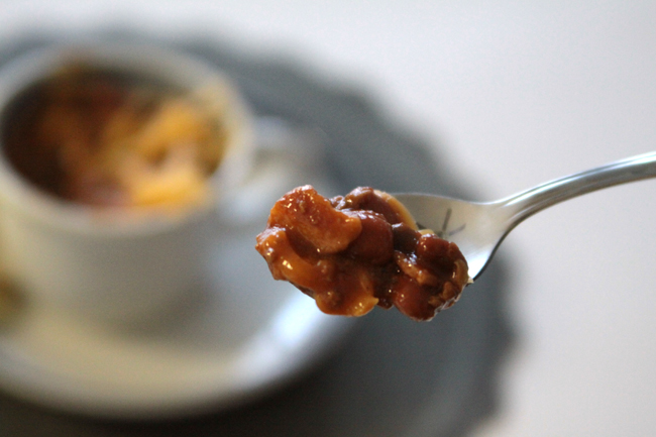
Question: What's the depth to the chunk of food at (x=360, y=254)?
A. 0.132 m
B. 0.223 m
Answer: B

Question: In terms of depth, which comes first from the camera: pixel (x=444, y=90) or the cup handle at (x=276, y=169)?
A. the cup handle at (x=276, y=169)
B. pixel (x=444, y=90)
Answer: A

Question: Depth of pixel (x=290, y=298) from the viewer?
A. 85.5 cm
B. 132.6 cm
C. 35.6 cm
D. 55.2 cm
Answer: C

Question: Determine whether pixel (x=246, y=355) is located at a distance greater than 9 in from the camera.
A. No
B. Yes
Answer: B

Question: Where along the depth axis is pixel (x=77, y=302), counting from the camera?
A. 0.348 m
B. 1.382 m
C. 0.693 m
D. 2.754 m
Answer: A

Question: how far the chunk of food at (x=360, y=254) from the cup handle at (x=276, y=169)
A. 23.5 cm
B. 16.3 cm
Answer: B

